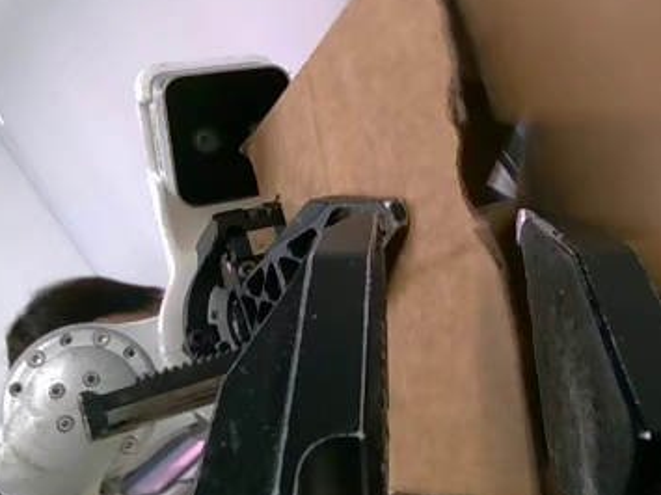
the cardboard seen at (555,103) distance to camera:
10.7 cm
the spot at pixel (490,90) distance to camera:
10.4 cm
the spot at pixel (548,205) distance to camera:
10.3 cm
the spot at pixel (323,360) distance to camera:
6.8 cm
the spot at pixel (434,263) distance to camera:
11.2 cm
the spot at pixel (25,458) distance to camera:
26.7 cm
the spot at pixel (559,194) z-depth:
10.4 cm
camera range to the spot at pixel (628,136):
11.1 cm
